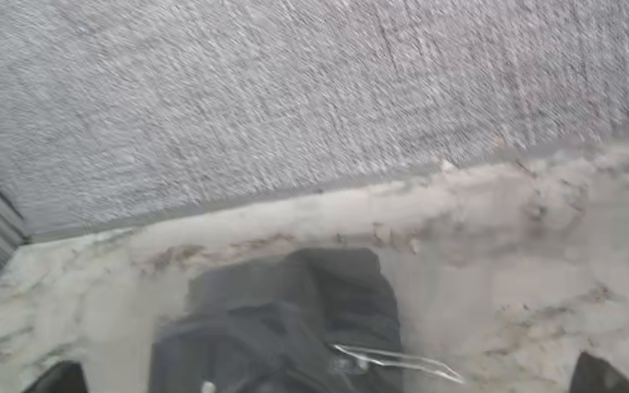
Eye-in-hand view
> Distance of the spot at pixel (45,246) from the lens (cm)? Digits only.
91.4
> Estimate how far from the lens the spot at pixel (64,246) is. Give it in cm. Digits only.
88.4
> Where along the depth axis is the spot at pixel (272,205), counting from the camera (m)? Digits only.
0.737
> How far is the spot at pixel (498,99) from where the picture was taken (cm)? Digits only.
54.2
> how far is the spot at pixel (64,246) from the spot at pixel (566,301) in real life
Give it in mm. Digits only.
766
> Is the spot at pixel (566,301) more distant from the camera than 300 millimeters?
yes
